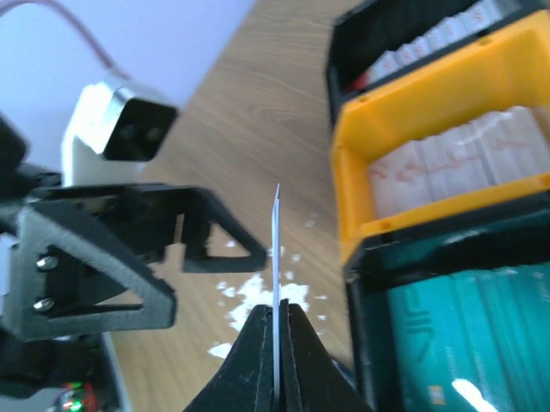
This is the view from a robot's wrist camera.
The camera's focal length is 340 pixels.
Question: Please compute the straight-line distance between the point at <407, 98> and the point at <409, 273>. (in mm)
Answer: About 136 millimeters

Question: Where along the depth axis is the point at <409, 273>, counting from the camera? (in mm)
Answer: About 257 millimeters

Question: Report the depth value at the point at <407, 98>. (in mm)
Answer: About 260 millimeters

Question: Camera-to-point at <247, 204> range? (in mm)
Answer: About 432 millimeters

Question: From the camera's point of view, is the point at <346, 225> or the point at <397, 239> farther away?
Answer: The point at <346, 225>

Question: Can you tell if the point at <498, 166> is closer to the camera than the point at <19, 14>? Return a boolean.
Answer: True

